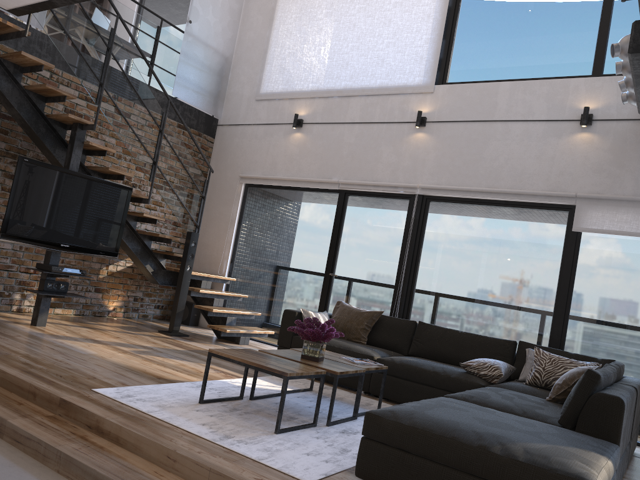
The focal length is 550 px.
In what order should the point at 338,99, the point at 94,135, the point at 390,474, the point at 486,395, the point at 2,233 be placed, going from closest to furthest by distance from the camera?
the point at 390,474 → the point at 486,395 → the point at 2,233 → the point at 94,135 → the point at 338,99

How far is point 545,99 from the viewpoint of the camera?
218 inches

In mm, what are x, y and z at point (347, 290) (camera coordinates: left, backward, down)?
(-329, -6547, 501)

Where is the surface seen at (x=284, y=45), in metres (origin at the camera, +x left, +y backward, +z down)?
(0.48, -7.53, -2.75)

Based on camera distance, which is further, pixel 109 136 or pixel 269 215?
pixel 269 215

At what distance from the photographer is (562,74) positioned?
556cm

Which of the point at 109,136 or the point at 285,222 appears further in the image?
the point at 285,222

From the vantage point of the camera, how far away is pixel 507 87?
5776mm

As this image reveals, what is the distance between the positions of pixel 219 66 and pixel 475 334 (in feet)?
17.0

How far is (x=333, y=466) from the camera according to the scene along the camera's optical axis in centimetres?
276

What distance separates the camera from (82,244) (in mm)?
5440

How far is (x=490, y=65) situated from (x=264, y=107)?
3.05 metres

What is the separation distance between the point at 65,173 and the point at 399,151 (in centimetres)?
351

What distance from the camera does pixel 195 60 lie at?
7.47 m

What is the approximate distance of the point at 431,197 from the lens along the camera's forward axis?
611 cm

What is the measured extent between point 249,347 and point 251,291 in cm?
105

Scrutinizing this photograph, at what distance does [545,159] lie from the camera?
215 inches

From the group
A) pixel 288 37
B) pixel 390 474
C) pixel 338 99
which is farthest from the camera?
pixel 288 37

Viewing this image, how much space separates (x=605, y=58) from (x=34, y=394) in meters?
5.61

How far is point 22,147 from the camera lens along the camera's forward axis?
5.77 metres

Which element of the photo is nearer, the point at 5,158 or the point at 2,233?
the point at 2,233

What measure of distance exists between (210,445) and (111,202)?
3584mm

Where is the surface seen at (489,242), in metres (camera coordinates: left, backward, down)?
(-1.75, -5.72, -0.07)
